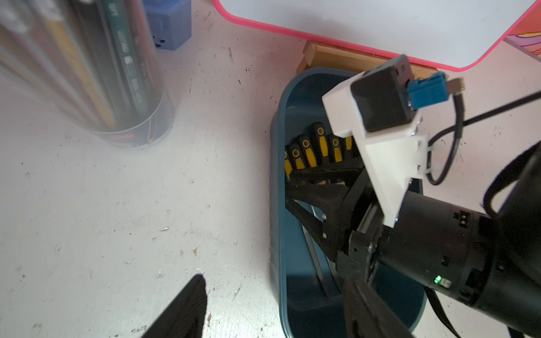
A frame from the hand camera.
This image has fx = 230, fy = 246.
1. Straight-line distance, the spot at pixel (x=257, y=31) to the spot at pixel (x=107, y=81)?
[a] 39.3 inches [b] 13.7 inches [c] 23.2 inches [d] 8.1 inches
d
2. Straight-line distance, the spot at pixel (x=59, y=289) to the spot at pixel (x=514, y=5)?
[a] 4.5 inches [b] 20.0 inches [c] 9.5 inches [d] 42.2 inches
b
3. how far apart the spot at pixel (x=88, y=139) and the spot at pixel (x=440, y=83)
[a] 37.4 inches [b] 5.6 inches [c] 10.5 inches [d] 19.8 inches
c
4. Tell me how far into the scene the spot at pixel (x=440, y=83) sits, measured from the camera.
[a] 8.7 inches [b] 4.7 inches
b
